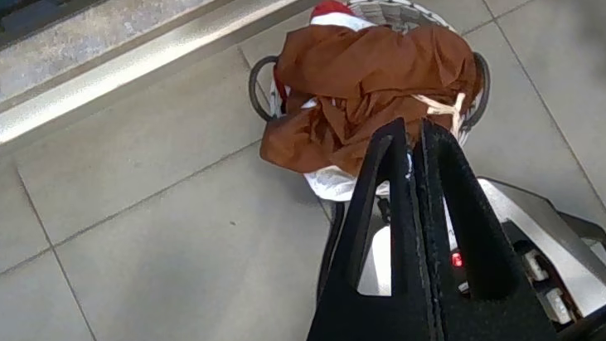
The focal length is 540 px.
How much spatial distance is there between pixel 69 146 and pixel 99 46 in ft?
1.191

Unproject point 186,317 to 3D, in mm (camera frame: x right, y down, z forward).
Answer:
(-282, 354, 1348)

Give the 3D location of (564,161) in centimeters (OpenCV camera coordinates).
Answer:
(65.5, -2.4, 129.0)

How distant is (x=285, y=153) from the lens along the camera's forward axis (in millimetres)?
971

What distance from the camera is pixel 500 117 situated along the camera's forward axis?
1.305 metres

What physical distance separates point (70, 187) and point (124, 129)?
19.1 centimetres

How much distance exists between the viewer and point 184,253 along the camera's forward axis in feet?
4.446

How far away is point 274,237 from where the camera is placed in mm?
1343

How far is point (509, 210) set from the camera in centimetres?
103.0

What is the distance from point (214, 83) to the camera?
1.368 metres

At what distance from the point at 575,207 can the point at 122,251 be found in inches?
44.20

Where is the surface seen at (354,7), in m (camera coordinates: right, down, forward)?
(0.097, -0.311, 1.015)

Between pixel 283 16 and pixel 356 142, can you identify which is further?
pixel 283 16

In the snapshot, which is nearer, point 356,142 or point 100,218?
point 356,142

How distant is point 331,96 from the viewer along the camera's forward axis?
35.09 inches

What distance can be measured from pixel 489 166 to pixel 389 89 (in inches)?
21.02

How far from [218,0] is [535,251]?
832 millimetres

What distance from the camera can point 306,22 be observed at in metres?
1.367

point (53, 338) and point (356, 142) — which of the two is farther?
point (53, 338)

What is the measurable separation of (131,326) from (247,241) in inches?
13.46

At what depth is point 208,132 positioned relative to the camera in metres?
1.364
